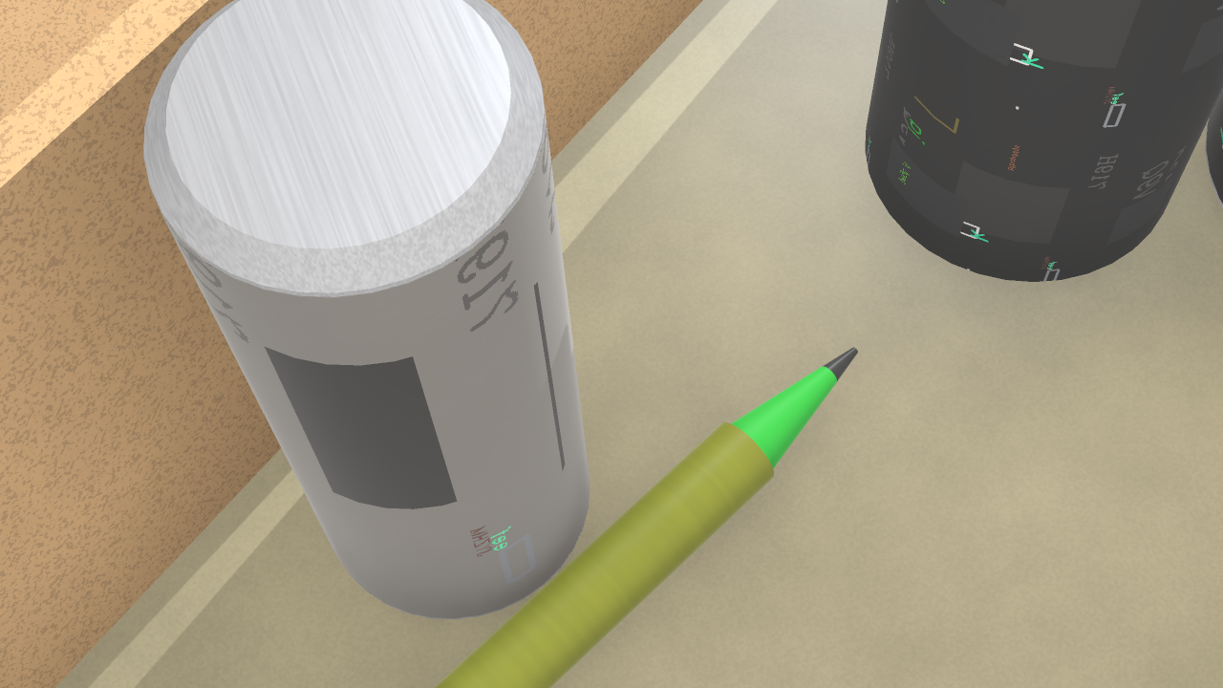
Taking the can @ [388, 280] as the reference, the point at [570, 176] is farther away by 16.3 cm.
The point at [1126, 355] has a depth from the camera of 34.3 cm.
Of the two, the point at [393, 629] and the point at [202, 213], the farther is the point at [393, 629].
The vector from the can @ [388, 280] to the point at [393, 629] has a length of 13.2 cm.
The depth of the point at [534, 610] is 30.8 cm.
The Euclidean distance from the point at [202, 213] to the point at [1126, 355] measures 20.8 cm.
